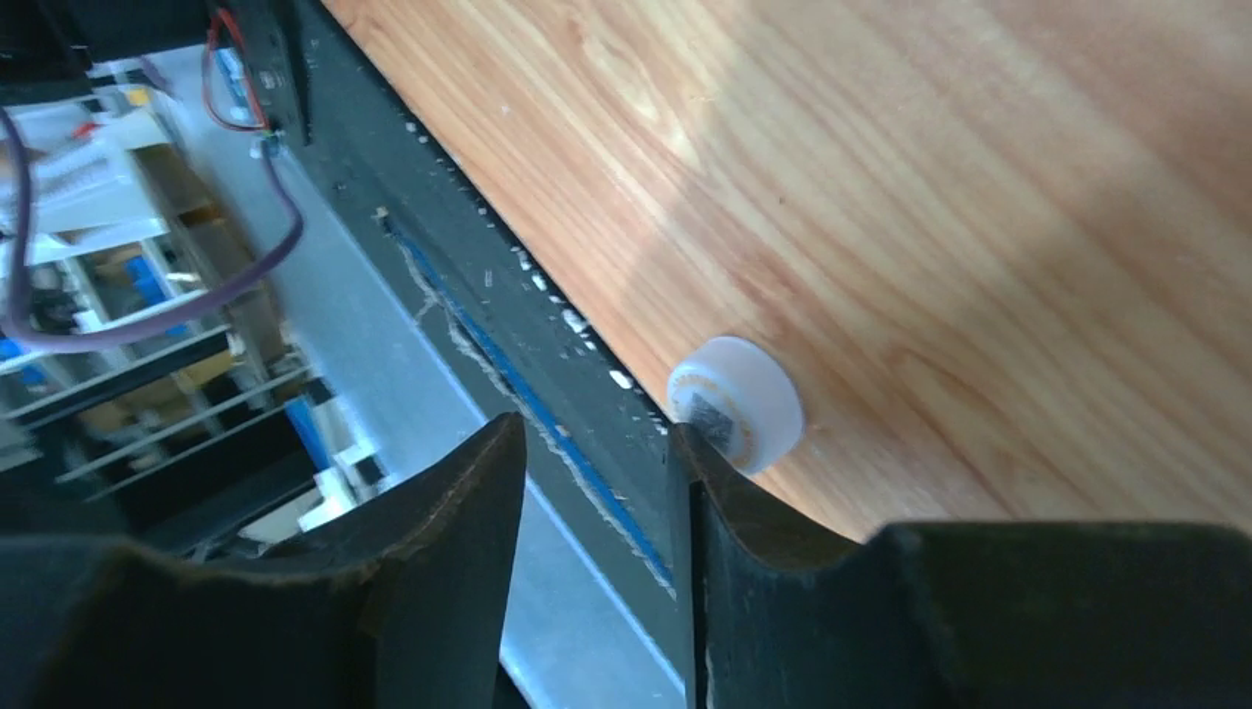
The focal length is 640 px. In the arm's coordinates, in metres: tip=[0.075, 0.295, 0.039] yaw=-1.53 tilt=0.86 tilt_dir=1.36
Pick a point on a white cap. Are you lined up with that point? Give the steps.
White cap: pixel (733, 395)
Going straight down, the gripper lands at: (678, 374)
Offset right in the image ≈ 0.025 m
Offset up in the image ≈ 0.016 m, after correcting for the viewing angle (in raw pixels, the point is below the landing spot)
Image right, in the arm's axes = (cos(yaw), sin(yaw)) = (cos(-1.53), sin(-1.53)) = (0.041, -0.999)
Image up, in the arm's axes = (-sin(yaw), cos(yaw)) = (0.999, 0.041)
Move = offset right × image right + offset up × image up = 0.025 × (0.041, -0.999) + 0.016 × (0.999, 0.041) = (0.017, -0.024) m
Target = tip + move = (0.075, 0.295) + (0.017, -0.024) = (0.092, 0.271) m
Distance to move = √(0.017² + (-0.024)²) = 0.029 m
Lined up (within 0.02 m)? 0.029 ≥ 0.02, so no
